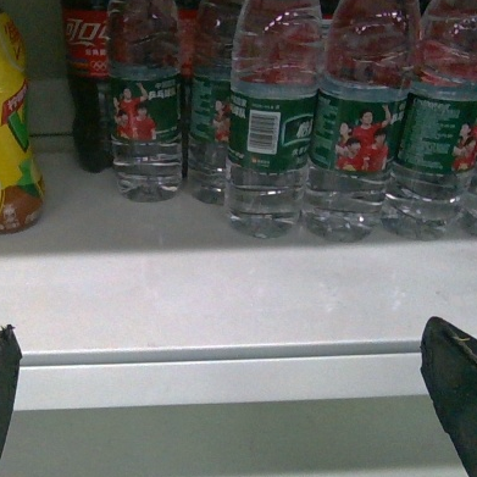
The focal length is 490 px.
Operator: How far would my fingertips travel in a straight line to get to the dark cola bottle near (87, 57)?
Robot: About 15.9 inches
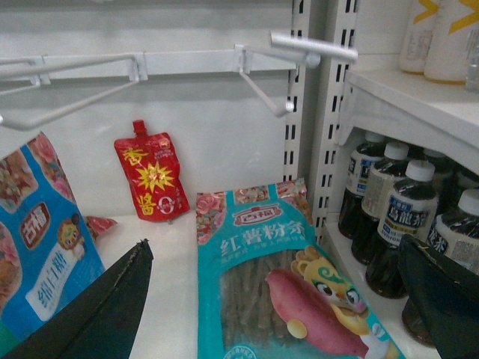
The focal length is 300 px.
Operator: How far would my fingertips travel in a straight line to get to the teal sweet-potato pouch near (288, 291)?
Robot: About 10.0 inches
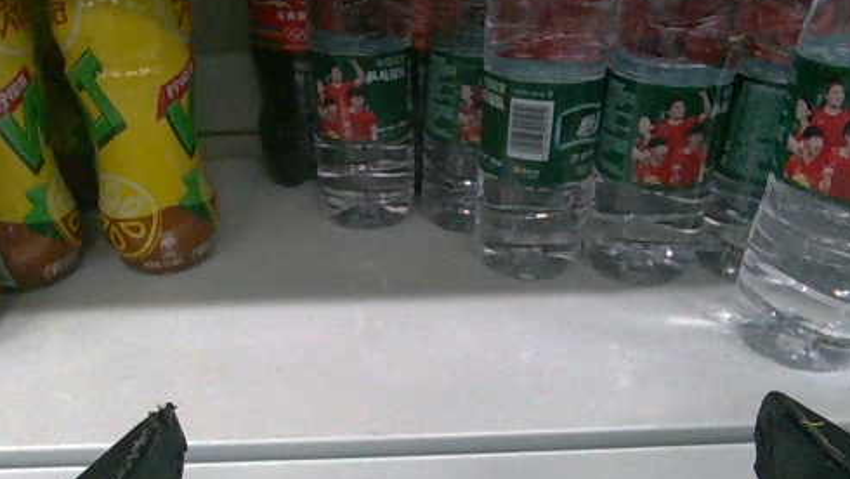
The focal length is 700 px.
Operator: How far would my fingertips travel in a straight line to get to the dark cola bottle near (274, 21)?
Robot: About 16.1 inches
